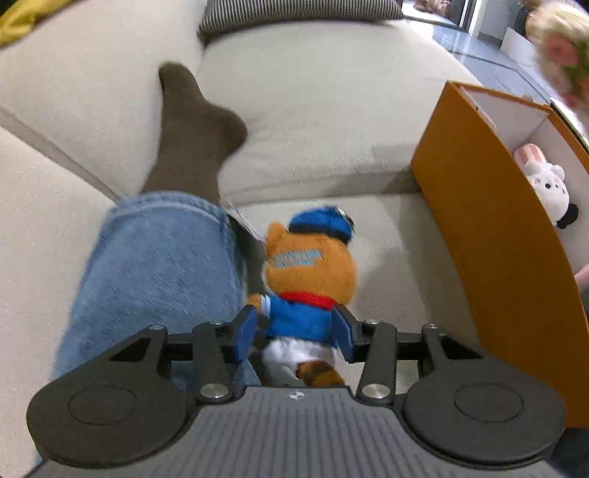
<question>From the camera's viewpoint, is the point at [202, 164] closer in than the orange plush cat at pixel [309, 272]?</question>
<answer>No</answer>
<question>What distance separates the orange plush cat at pixel [309, 272] from the brown sock at pixel [191, 125]?</question>
<answer>23.3 cm</answer>
<question>Is the point at [364, 53] farther from the camera than the orange box at pixel [490, 235]?</question>
<answer>Yes</answer>
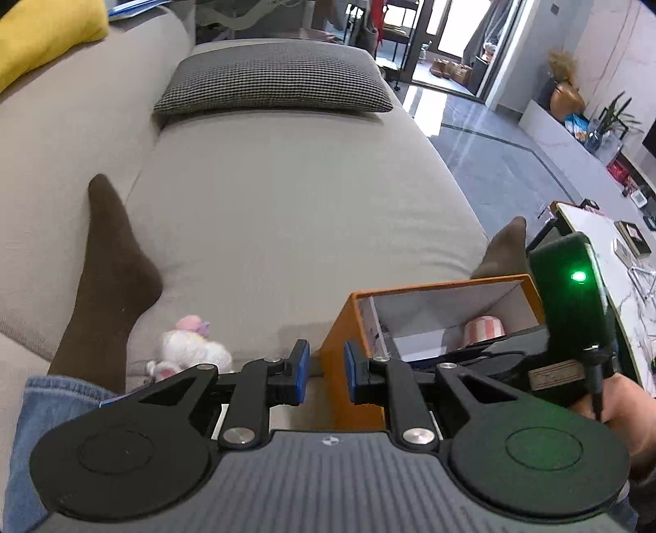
<question>From the camera's viewpoint, is the grey houndstooth cushion at pixel [275, 84] closer in than the dark brown sock at pixel [111, 263]?</question>
<answer>No</answer>
<question>What distance separates the grey houndstooth cushion at pixel [275, 84] from the dark brown sock at pixel [111, 263]?</question>
<answer>46.4 cm</answer>
<question>Is the point at [472, 466] farther from the camera than the beige fabric sofa seat at pixel [304, 213]?</question>
<answer>No</answer>
